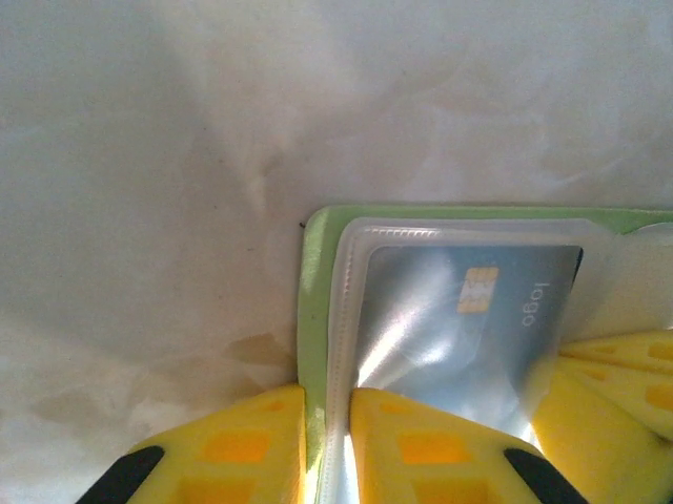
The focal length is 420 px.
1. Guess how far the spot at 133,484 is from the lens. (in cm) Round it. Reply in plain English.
From where the picture was taken, the spot at 133,484 is about 5cm away.
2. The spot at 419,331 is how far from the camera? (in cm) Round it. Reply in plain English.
Seen from the camera, the spot at 419,331 lies at a depth of 9cm.
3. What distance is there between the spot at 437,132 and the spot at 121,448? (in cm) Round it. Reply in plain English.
The straight-line distance between the spot at 437,132 and the spot at 121,448 is 9cm.
